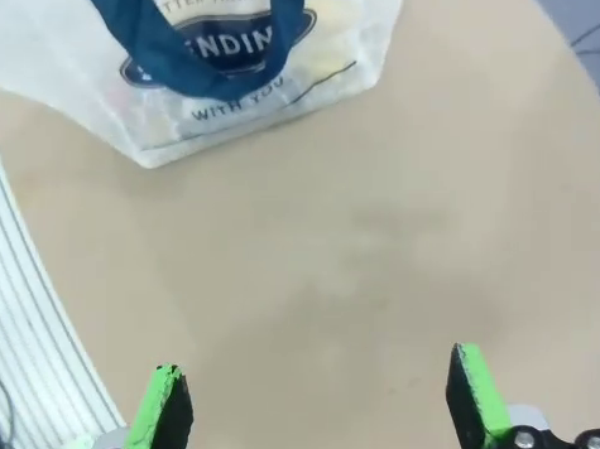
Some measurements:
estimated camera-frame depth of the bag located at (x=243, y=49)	0.285 metres.
